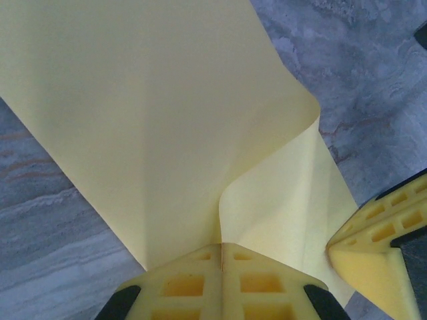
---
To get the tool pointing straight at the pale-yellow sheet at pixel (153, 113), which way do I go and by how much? Left: 2.3 cm, then up: 4.7 cm.
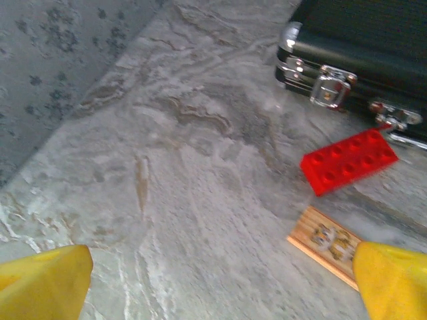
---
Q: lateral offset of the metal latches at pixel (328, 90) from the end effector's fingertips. Right: 8.5 cm.
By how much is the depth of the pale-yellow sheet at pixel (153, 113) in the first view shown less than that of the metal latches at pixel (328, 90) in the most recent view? 11.4 cm.
